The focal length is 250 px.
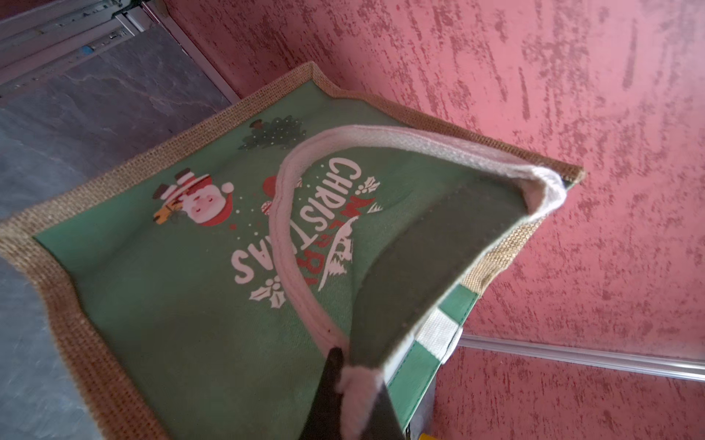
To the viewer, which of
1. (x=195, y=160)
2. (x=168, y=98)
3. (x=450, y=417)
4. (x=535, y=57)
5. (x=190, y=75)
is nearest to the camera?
(x=195, y=160)

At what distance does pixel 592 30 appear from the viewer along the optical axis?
0.243 metres

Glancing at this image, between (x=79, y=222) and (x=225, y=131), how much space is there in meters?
0.127

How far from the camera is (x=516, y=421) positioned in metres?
0.743

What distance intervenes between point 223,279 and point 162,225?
0.243 feet

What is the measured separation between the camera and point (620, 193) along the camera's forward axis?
34.7 centimetres

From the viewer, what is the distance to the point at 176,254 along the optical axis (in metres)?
0.172

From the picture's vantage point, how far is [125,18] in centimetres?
32.5

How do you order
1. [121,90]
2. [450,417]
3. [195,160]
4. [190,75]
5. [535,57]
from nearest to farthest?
[195,160], [535,57], [121,90], [190,75], [450,417]

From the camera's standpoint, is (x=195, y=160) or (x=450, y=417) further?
(x=450, y=417)

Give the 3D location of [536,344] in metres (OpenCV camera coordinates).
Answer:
(0.602, 0.381, 0.796)

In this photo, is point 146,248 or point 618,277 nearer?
point 146,248

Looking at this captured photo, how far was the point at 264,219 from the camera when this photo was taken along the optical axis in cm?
18.1

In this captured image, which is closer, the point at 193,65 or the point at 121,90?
the point at 121,90

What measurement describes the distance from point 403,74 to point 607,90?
0.226m

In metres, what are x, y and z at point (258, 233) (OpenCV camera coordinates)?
(-0.065, 0.010, 0.176)

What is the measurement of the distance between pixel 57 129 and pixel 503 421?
1.140 metres

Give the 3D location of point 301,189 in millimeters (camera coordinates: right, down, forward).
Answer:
(-36, -20, 186)

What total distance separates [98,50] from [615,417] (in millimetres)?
1249

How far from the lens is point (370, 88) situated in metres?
0.355

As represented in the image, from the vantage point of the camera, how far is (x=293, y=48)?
1.148 ft

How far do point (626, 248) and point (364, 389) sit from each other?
571 millimetres

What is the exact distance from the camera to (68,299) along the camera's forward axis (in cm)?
15.5
